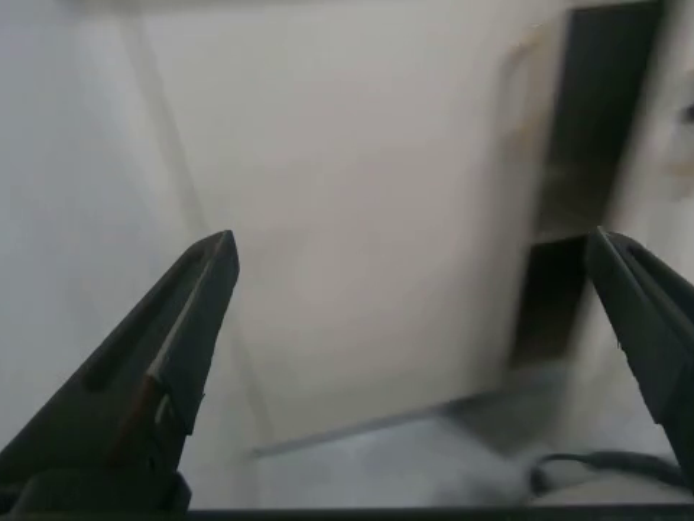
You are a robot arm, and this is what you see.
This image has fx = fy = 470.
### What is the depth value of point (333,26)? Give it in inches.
15.8

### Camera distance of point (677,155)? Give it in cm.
52.8

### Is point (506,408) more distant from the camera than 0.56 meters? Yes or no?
Yes

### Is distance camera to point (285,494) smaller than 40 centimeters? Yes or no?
No

